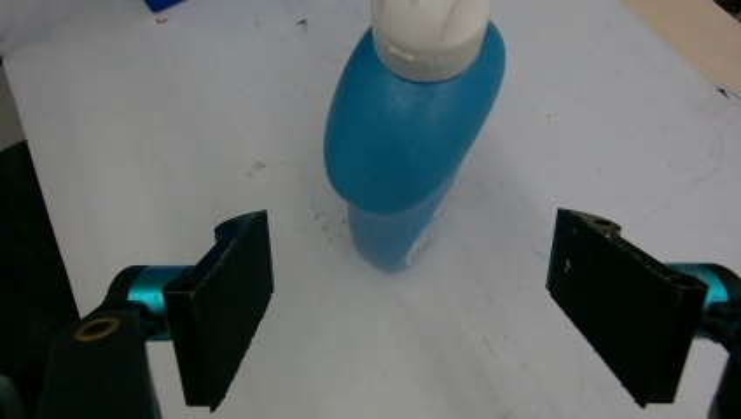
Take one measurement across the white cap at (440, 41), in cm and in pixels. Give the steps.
True size ≈ 3.0 cm
Edge pixels: (374, 41), (481, 41)
Size in pixels = 481 - 374 = 107 px
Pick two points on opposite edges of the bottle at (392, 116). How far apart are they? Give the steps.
True size ≈ 4.8 cm
Edge pixels: (336, 92), (468, 148)
Size in pixels = sqrt((468 - 336)^2 + (148 - 92)^2) = 143 px
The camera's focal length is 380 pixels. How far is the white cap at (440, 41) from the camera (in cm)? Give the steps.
Distance from the camera = focal length * true size / size in pixels = 380 * 3.0 / 107 = 10.7 cm
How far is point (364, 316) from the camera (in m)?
0.259
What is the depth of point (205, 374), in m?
0.068
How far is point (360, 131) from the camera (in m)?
0.121
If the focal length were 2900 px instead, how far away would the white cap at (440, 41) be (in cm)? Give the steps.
Distance from the camera = focal length * true size / size in pixels = 2900 * 3.0 / 107 = 81.3 cm
